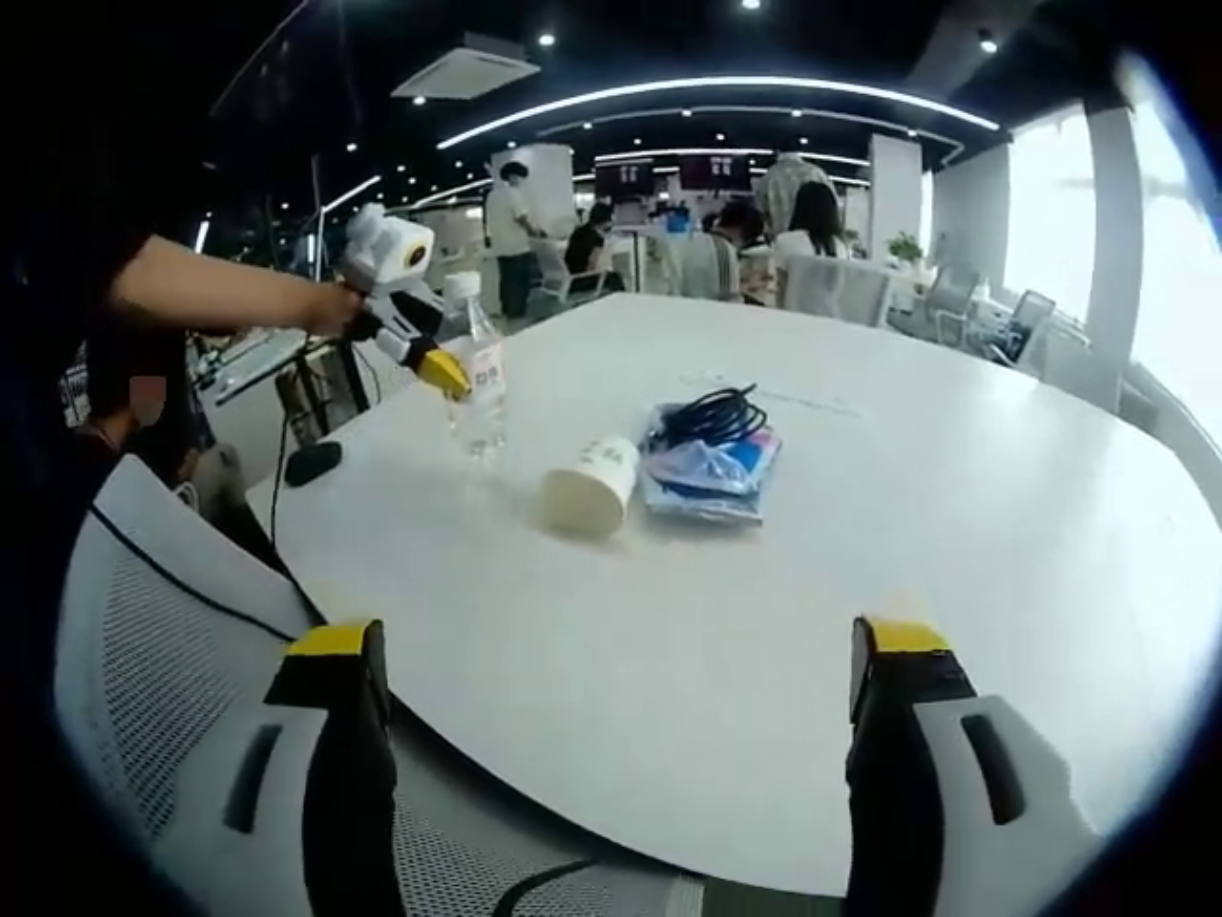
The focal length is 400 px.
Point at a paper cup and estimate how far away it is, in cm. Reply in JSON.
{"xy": [583, 497], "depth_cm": 33.0}
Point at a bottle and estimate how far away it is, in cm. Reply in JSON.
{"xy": [478, 419], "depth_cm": 34.7}
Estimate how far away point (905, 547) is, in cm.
29.1
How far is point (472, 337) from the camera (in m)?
0.322
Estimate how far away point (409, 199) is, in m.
4.638
